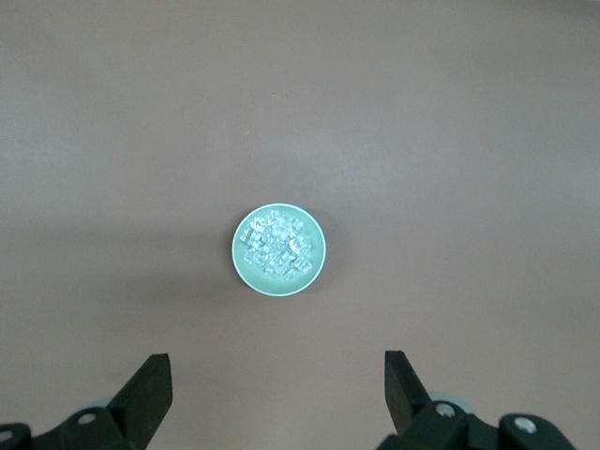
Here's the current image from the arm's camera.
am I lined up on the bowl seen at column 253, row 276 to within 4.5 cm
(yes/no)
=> No
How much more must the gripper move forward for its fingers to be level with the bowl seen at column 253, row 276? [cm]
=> The bowl seen at column 253, row 276: 38 cm.
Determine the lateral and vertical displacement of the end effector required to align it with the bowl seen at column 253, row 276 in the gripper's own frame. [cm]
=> It's 6 cm to the left and 6 cm down in the gripper's frame.
